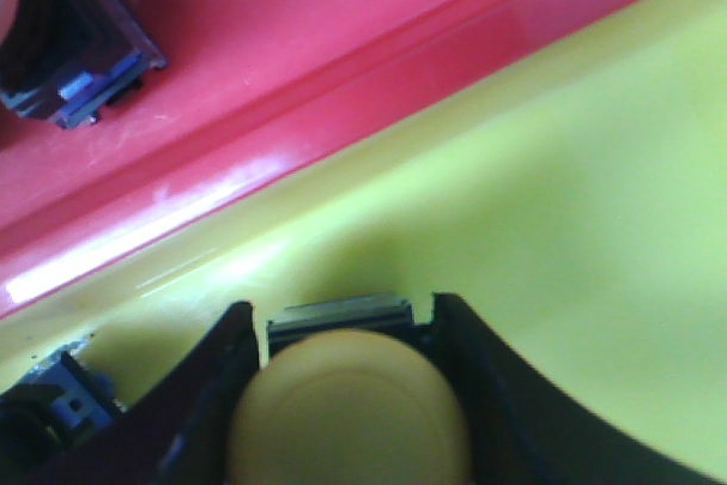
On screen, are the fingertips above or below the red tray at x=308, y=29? below
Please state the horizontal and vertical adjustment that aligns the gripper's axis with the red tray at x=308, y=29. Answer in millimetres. 13 mm left, then 53 mm up
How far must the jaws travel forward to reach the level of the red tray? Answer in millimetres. ~77 mm
